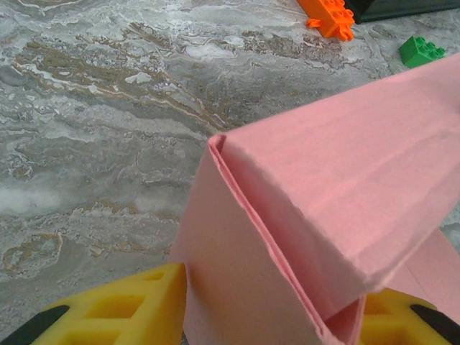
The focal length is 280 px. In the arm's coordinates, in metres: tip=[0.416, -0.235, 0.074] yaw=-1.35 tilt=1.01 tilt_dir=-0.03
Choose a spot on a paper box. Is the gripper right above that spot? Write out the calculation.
Paper box: at (323, 187)
Going straight down, the gripper lands at: (237, 279)
Error right in the picture ~ 0.008 m
Error up in the picture ~ 0.017 m
Picture right, in the arm's axes = (cos(yaw), sin(yaw)) = (cos(-1.35), sin(-1.35)) = (0.219, -0.976)
Picture up, in the arm's axes = (-sin(yaw), cos(yaw)) = (0.976, 0.219)
Move = error right * picture right + error up * picture up = 0.008 * (0.219, -0.976) + 0.017 * (0.976, 0.219) = (0.018, -0.004) m
Goal = tip + move = (0.416, -0.235) + (0.018, -0.004) = (0.434, -0.239) m
Distance to move = sqrt(0.018**2 + (-0.004)**2) = 0.018 m
Lined up (within 0.02 m)? 0.018 < 0.02, so yes
